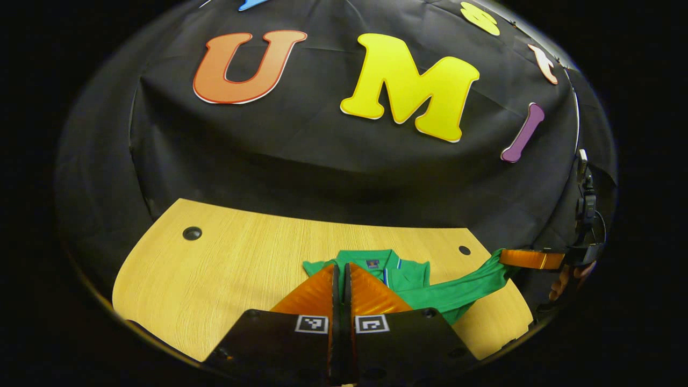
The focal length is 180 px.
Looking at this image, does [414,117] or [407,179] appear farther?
[407,179]

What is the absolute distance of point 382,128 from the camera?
0.335m

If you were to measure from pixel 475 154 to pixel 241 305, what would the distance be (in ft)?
2.167

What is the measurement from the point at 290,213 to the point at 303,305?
383 mm

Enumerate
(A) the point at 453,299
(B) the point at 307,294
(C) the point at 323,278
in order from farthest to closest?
1. (A) the point at 453,299
2. (C) the point at 323,278
3. (B) the point at 307,294

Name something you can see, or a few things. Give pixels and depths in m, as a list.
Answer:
- light wooden table [215, 268]: 0.235 m
- green collared polo shirt [409, 271]: 0.333 m

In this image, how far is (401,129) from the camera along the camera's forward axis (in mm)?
335

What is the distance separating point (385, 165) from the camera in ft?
1.250

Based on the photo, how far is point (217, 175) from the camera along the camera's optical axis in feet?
1.139

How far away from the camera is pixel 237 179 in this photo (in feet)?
1.196

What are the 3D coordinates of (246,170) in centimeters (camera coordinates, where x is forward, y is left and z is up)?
(35.6, 23.0, 6.6)

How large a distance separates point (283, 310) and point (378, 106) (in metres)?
0.384

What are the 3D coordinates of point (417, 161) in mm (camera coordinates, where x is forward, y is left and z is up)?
(376, -178, 92)

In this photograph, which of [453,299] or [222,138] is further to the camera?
[222,138]

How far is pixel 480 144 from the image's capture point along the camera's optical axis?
34.1 cm

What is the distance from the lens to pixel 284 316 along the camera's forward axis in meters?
0.061

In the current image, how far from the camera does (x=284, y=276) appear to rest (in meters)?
0.278

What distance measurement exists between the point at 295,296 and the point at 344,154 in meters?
0.327
